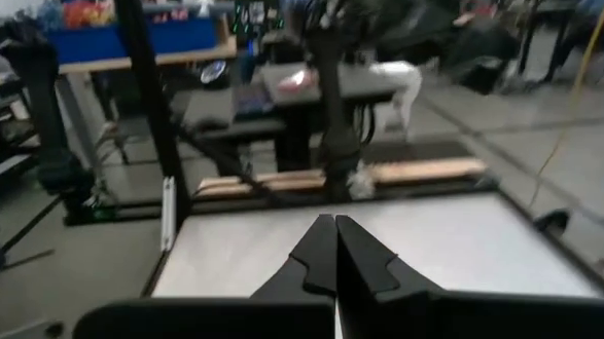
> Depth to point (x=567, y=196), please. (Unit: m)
around 2.602 metres
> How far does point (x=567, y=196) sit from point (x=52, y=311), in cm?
around 348.9 centimetres
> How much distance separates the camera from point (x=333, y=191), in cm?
around 89.4 centimetres
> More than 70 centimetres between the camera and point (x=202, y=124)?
yes
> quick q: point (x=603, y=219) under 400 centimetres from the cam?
yes
